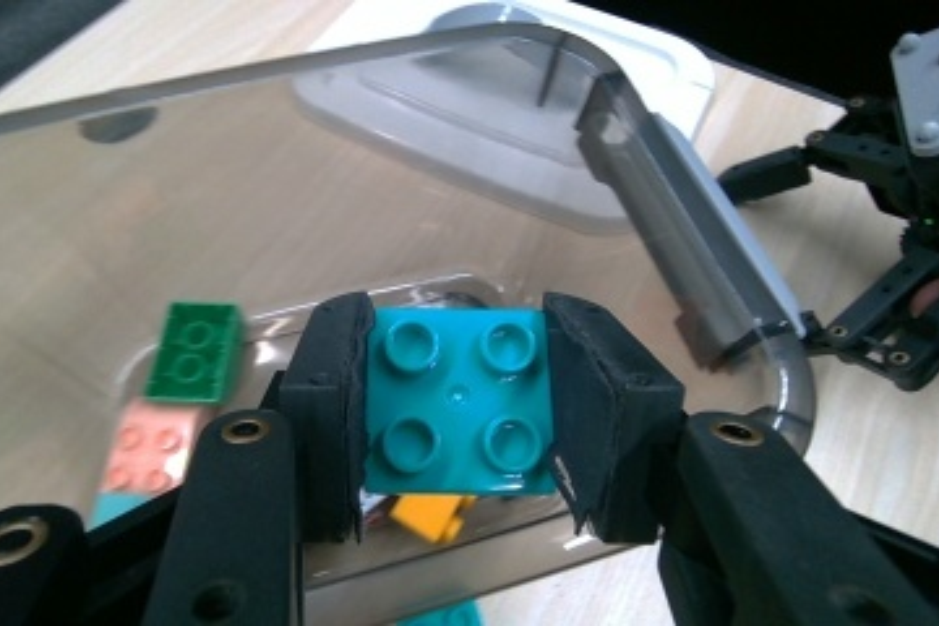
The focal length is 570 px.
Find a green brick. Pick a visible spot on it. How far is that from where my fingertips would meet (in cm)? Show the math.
Where the fingertips would meet: at (454, 350), depth ≈ 11.4 cm
Green brick: at (194, 376), depth ≈ 24.5 cm
Ahead = object depth - fingertip depth = 24.5 - 11.4 = 13.1 cm
Right of the fingertips ≈ -10.2 cm
Down from the fingertips ≈ 2.0 cm
Distance = √(ahead² + right² + down²) = √(13.1² + (-10.2)² + 2.0²) = 16.7 cm
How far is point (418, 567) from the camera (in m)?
0.11
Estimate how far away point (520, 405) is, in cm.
10.3
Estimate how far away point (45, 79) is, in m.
0.38
